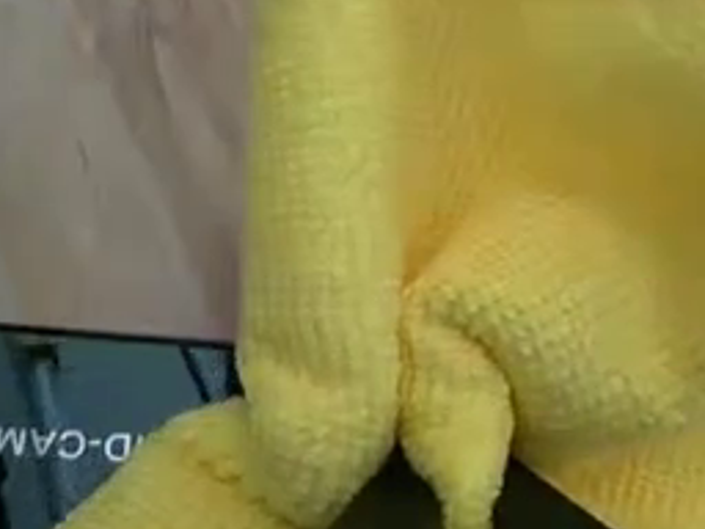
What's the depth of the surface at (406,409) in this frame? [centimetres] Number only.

9.8

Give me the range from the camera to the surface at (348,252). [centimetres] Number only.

10.2

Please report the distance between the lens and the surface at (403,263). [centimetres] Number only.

10.7

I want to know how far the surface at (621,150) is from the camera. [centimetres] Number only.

11.3

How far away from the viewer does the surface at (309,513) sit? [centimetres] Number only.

9.5

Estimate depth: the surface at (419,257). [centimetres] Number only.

10.9

